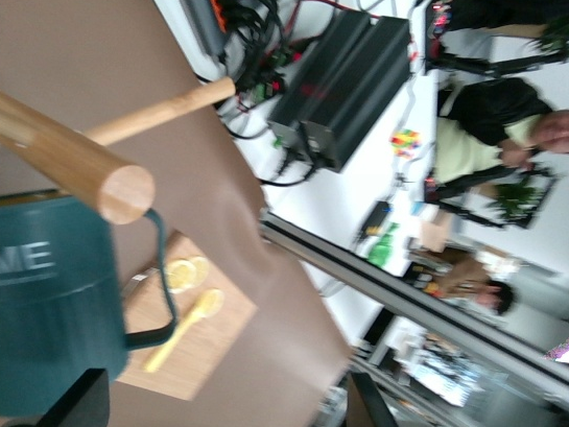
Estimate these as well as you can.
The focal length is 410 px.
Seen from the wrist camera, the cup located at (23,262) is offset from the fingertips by 0.084 metres left.
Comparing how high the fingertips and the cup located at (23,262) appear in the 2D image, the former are lower.
